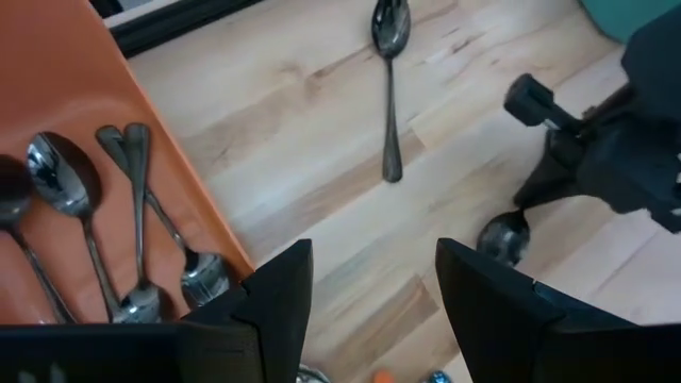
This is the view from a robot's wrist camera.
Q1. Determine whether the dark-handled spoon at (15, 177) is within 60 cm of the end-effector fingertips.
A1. yes

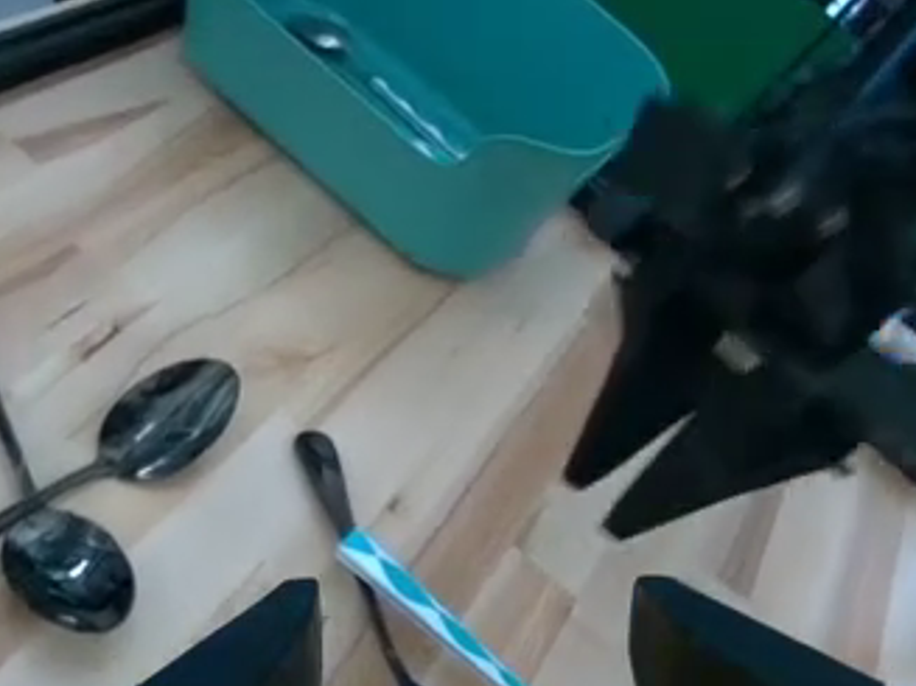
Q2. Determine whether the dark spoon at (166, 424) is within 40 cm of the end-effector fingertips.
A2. yes

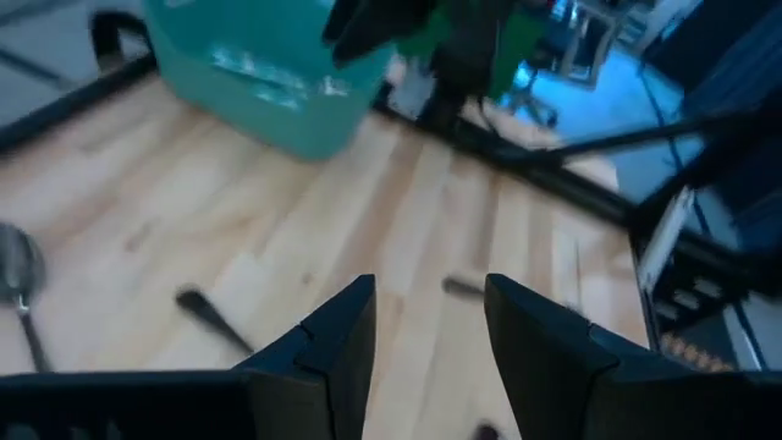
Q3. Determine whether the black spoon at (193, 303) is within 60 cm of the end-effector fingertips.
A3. yes

